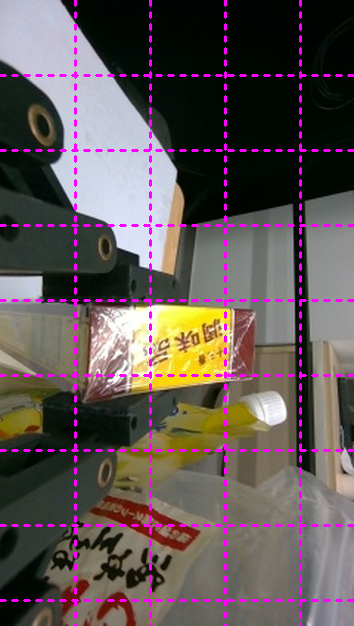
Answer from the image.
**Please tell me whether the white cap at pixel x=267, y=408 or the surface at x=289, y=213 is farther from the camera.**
The surface at x=289, y=213.

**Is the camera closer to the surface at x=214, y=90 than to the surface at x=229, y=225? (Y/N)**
Y.

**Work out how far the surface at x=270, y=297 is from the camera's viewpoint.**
142 cm.

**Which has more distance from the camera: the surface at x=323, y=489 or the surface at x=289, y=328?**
The surface at x=289, y=328.

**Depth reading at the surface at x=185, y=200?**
150 cm.

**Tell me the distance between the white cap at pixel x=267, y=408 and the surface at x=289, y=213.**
150 cm.

